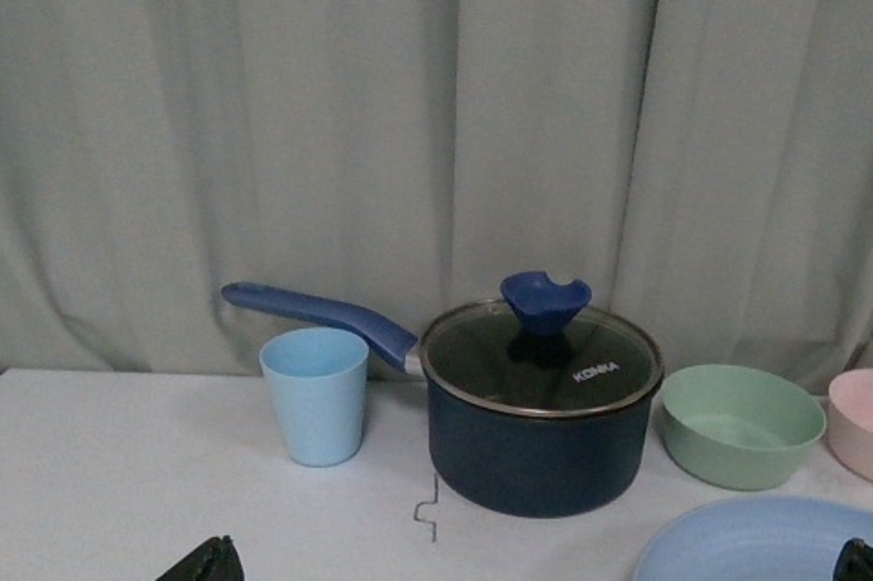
Operator: How wide does the hand have to open to take the light blue cup at x=324, y=393 in cm?
Robot: approx. 6.5 cm
Operator: Can u tell how long the light blue cup at x=324, y=393 is
Give it in cm.
Robot: approx. 10.2 cm
